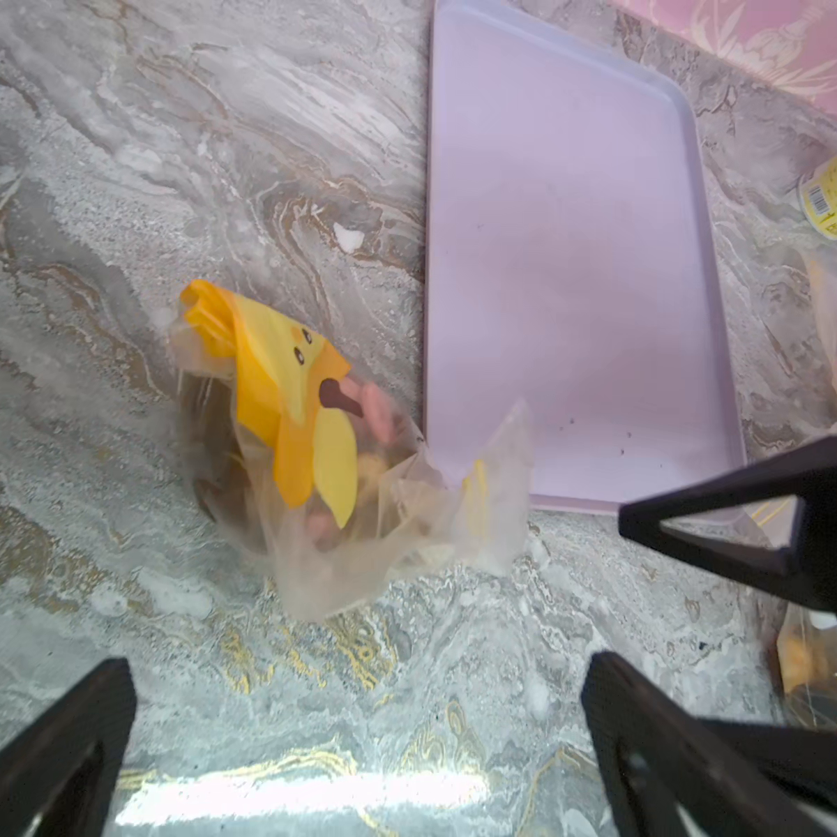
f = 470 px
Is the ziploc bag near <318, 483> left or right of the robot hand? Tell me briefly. In this image, the ziploc bag near <318, 483> sits on the gripper's left.
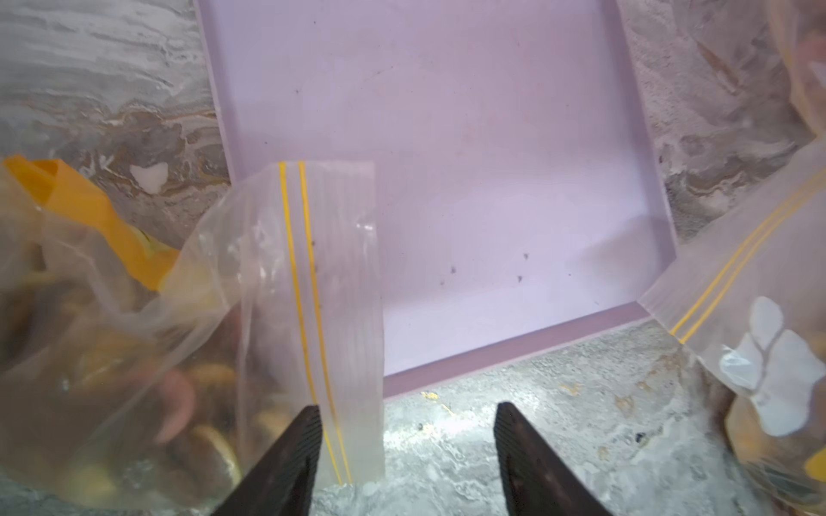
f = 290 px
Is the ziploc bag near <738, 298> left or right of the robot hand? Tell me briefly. In this image, the ziploc bag near <738, 298> sits on the gripper's right.
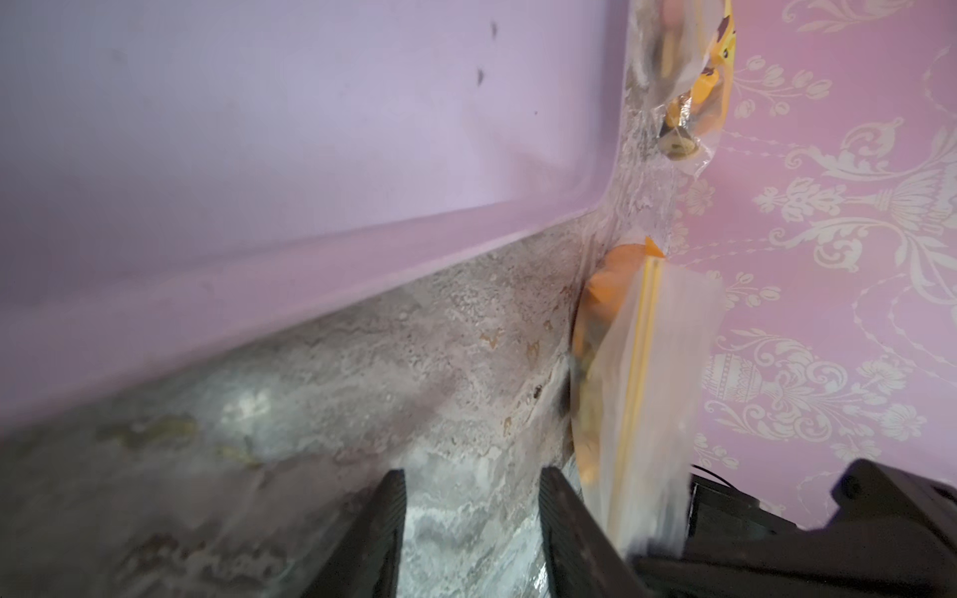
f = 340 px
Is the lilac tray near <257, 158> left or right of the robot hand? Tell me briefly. In this image, the lilac tray near <257, 158> sits on the gripper's left.
